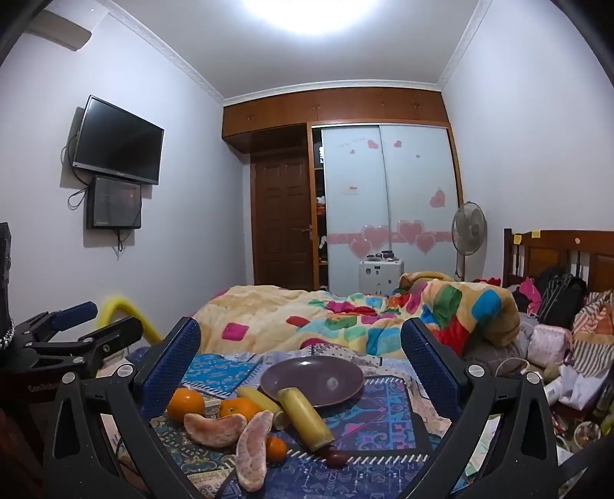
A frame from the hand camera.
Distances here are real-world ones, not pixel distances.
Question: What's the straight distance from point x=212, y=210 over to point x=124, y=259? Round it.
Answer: I'd say 1.2 m.

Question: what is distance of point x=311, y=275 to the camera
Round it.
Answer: 3.0 m from the camera.

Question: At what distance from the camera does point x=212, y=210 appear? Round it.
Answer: About 2.3 m from the camera.

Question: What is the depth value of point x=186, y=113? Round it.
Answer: About 1.7 m.

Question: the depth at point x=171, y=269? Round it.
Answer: Somewhere near 1.7 m.

